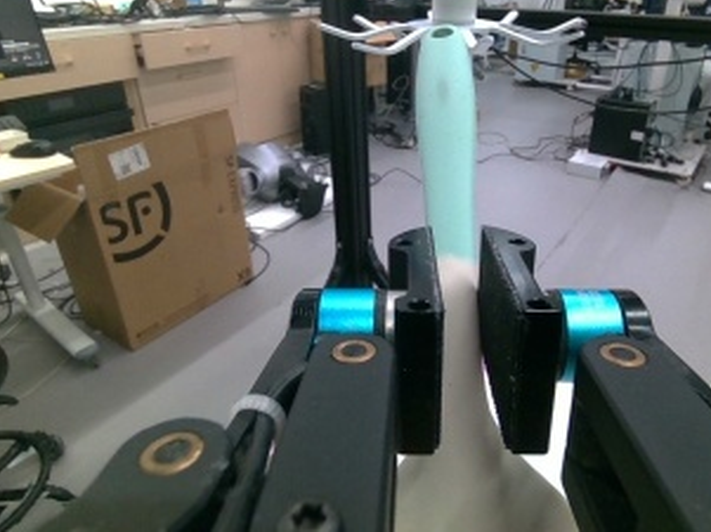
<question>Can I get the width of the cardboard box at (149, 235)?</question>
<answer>0.6 meters</answer>
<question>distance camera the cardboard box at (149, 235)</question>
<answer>Approximately 1.5 meters.</answer>
